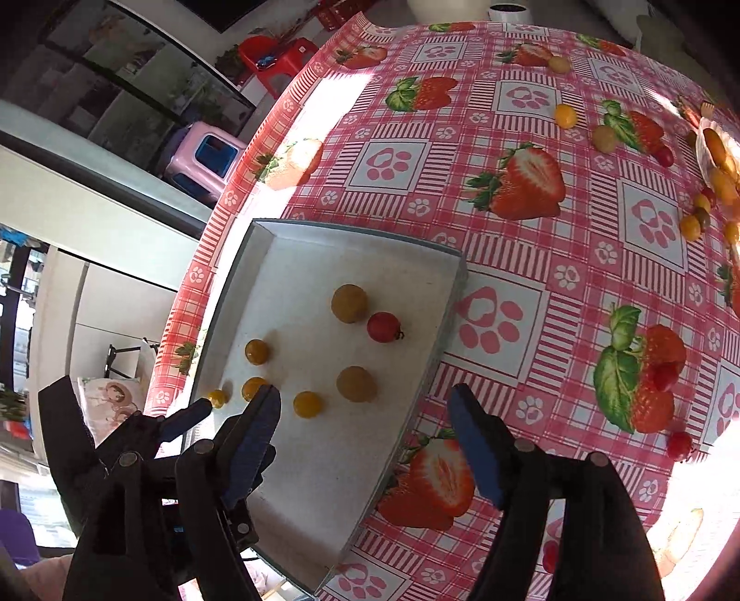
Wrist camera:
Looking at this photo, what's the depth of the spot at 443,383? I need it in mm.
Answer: about 185 mm
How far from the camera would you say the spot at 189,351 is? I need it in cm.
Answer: about 28.6 cm
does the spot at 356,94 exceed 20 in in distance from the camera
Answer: no
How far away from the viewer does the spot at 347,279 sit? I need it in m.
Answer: about 0.234 m
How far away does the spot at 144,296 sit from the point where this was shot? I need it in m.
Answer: about 1.098 m
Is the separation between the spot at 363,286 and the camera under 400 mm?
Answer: yes
